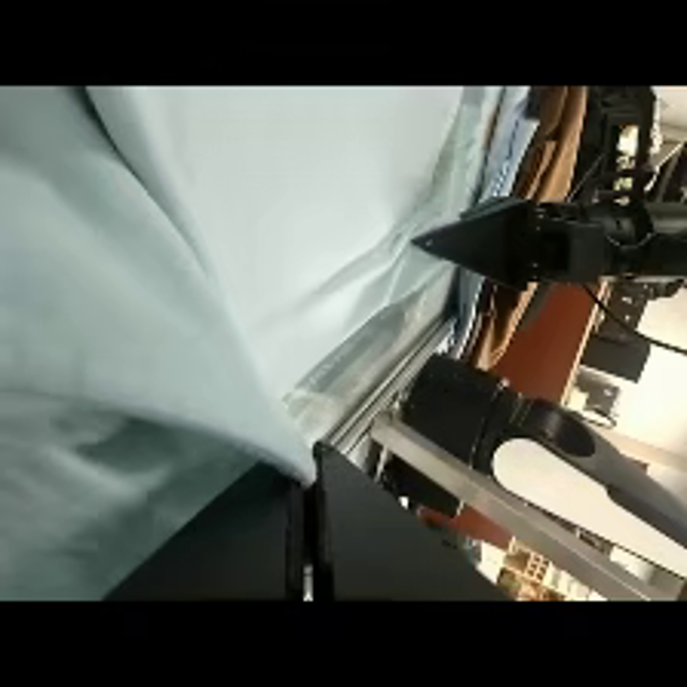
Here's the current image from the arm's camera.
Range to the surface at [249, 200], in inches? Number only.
12.4
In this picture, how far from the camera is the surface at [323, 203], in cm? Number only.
38.6
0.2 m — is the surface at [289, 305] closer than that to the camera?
Nope.
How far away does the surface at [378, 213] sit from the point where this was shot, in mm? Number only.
468
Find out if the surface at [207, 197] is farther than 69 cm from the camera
Nope.
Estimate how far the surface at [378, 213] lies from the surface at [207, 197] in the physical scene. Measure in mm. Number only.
203
